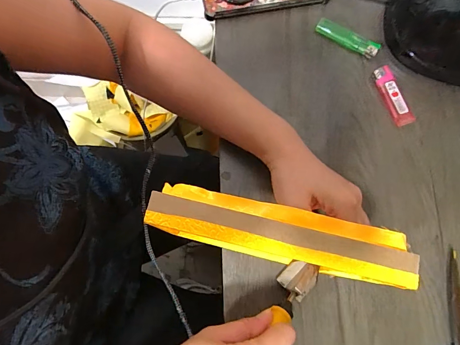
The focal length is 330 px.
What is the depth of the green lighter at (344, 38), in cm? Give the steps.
Edge pixels: (316, 24), (377, 53)
Real size ≈ 8.6 cm
Size in the image = √((377 − 316)² + (53 − 24)²) = 68 px
Depth = focal length × real size / size in the image = 330 × 8.6 / 68 = 41.7 cm
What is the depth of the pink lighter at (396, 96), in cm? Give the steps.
Edge pixels: (378, 67), (406, 124)
Real size ≈ 7.7 cm
Size in the image = √((406 − 378)² + (124 − 67)²) = 64 px
Depth = focal length × real size / size in the image = 330 × 7.7 / 64 = 39.7 cm
